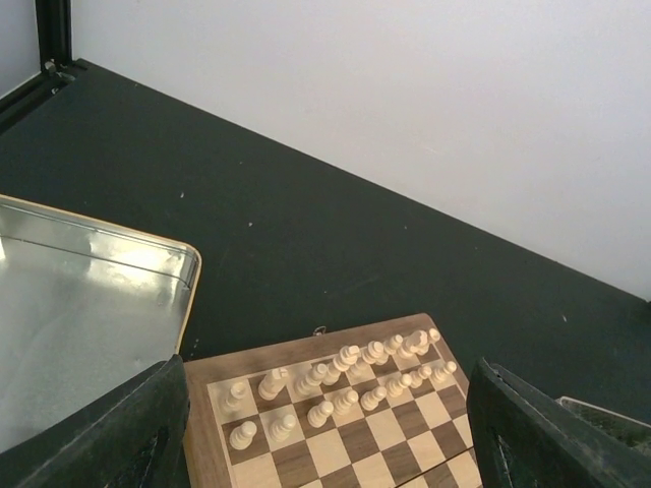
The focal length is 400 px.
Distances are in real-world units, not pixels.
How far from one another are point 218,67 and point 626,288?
89.1 centimetres

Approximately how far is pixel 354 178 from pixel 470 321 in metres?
0.28

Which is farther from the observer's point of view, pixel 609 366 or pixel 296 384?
pixel 609 366

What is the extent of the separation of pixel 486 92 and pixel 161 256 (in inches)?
19.35

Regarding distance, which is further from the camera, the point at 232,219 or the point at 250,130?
the point at 250,130

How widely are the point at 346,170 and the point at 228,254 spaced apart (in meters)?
0.31

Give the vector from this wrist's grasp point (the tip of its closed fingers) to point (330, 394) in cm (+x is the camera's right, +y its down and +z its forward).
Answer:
(0.2, 9.7, 25.5)

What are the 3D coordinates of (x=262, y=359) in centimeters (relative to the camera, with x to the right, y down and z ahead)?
(-5.6, 9.8, 34.6)

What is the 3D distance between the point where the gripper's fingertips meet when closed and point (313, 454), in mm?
251

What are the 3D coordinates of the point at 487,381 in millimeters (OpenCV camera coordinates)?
(34, 29, 84)

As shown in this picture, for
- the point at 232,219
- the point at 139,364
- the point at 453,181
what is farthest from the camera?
the point at 453,181

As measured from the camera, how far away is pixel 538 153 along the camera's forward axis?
0.63m

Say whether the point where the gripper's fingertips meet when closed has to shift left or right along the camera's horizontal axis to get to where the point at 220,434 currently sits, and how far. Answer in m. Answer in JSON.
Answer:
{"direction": "left", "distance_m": 0.080}

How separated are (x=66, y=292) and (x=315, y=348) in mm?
224

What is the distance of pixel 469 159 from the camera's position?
2.113ft

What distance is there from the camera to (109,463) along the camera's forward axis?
6.4 centimetres

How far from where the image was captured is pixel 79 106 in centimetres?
49.4

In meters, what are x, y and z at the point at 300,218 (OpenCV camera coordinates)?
(-0.035, -0.038, 0.527)

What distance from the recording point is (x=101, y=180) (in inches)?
17.02

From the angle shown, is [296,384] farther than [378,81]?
No

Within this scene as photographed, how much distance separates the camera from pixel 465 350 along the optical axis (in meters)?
0.49

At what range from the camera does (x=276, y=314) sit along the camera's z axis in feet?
1.35

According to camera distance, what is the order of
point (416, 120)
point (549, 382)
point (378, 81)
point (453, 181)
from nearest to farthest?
point (549, 382), point (378, 81), point (416, 120), point (453, 181)

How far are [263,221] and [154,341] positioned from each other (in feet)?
0.67

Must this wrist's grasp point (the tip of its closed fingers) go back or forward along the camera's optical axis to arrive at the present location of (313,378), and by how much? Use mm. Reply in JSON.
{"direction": "forward", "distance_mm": 224}

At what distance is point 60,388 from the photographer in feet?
0.96

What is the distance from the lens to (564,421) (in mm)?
63
